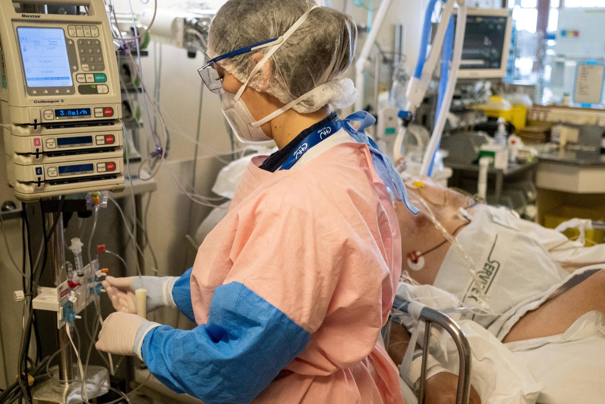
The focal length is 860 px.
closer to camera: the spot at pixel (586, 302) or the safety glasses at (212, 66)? The safety glasses at (212, 66).
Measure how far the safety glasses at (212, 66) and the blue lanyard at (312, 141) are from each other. 0.8 ft.
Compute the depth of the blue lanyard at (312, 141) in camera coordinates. 5.0 ft.
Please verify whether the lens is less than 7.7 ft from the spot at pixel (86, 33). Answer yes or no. Yes.
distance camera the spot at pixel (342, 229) 4.6 ft.
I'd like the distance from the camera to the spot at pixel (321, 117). 5.1 ft.
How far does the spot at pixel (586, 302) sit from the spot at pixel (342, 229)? 2.9 ft.
